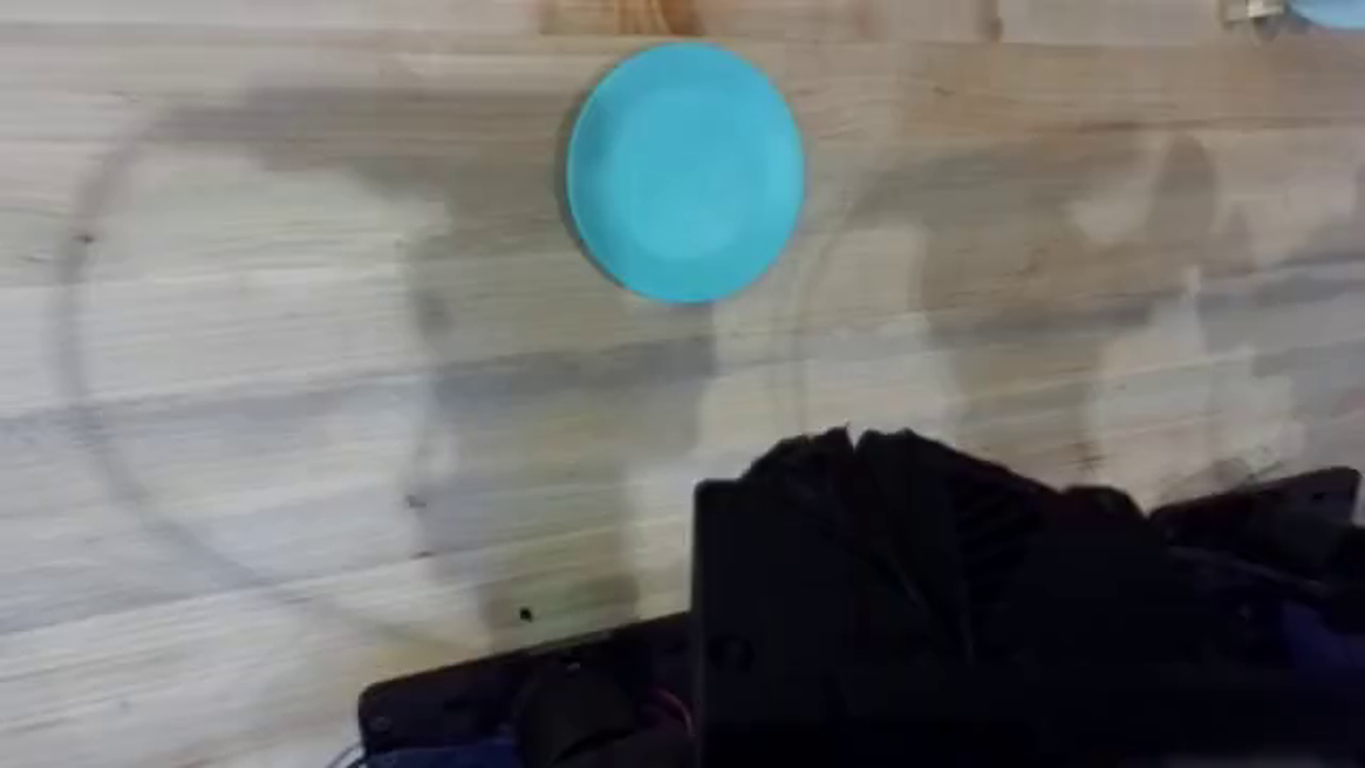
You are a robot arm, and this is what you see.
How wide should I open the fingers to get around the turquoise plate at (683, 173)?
11.5 cm
